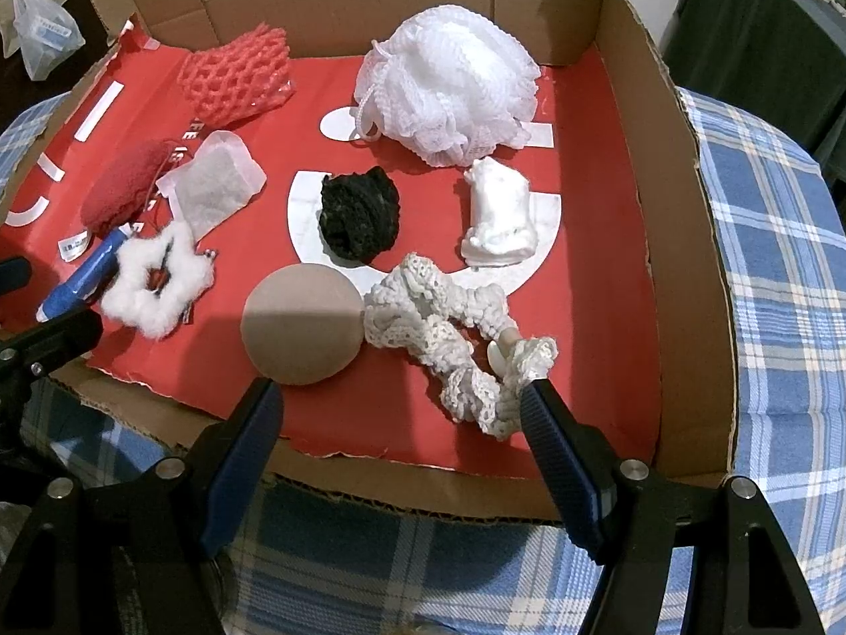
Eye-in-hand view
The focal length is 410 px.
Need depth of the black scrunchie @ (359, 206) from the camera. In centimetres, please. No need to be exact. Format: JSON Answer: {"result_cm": 16}
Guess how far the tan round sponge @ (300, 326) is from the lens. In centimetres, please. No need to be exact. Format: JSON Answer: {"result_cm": 16}
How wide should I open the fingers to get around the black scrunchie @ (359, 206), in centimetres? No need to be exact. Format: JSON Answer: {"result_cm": 3}
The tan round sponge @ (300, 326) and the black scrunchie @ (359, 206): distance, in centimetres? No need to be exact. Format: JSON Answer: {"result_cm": 5}
